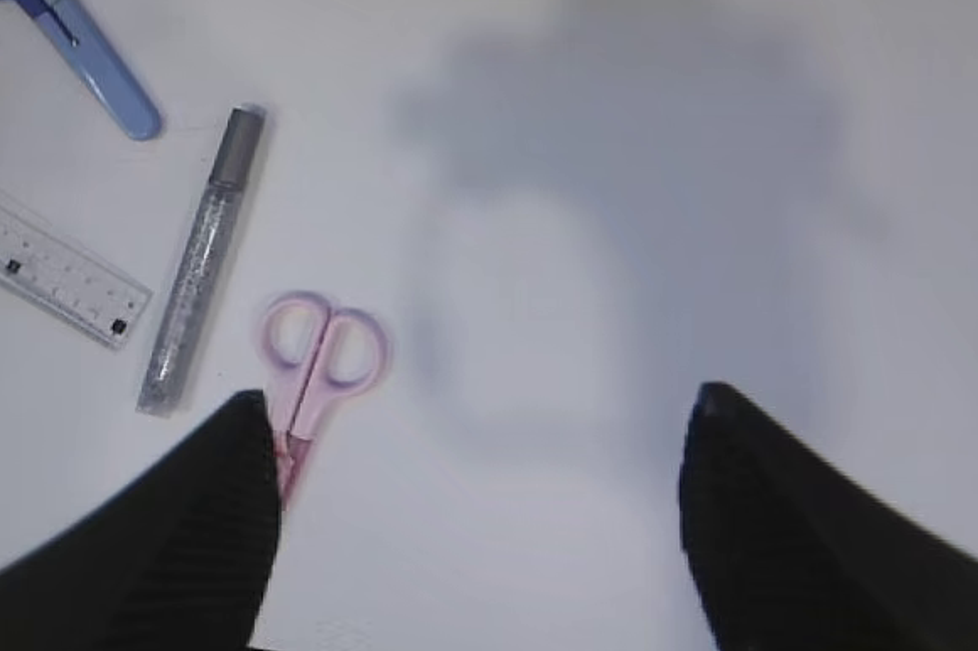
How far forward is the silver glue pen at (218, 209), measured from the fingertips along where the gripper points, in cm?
21.2
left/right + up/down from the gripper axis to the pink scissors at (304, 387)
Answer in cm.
left: 6.6 and down: 12.1
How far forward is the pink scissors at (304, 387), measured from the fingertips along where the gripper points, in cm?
18.2
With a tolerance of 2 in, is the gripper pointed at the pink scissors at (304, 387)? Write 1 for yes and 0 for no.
0
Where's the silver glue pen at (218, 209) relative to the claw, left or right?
left
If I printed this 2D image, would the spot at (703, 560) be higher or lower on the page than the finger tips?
lower
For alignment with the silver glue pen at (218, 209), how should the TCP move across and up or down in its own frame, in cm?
left: 10.0 and down: 5.5
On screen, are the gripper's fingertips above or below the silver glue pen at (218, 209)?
below
